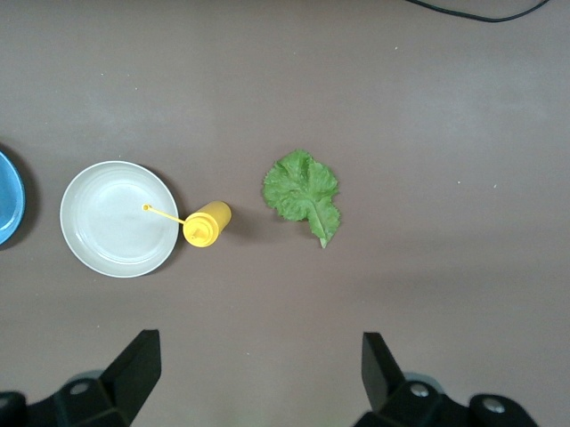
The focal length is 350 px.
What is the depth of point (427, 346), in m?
0.634
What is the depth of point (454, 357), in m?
0.638
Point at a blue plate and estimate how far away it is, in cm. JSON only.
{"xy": [12, 199], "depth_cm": 57.5}
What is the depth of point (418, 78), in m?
0.565
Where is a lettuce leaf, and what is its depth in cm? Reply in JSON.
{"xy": [299, 184], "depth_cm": 57.4}
